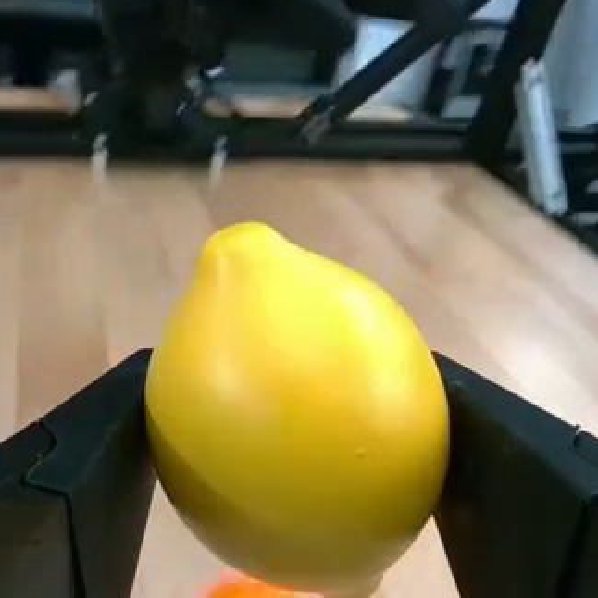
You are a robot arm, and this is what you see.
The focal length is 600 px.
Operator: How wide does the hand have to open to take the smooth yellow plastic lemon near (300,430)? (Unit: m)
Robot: 0.042 m
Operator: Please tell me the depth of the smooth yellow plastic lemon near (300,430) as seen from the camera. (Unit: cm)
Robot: 6.9 cm
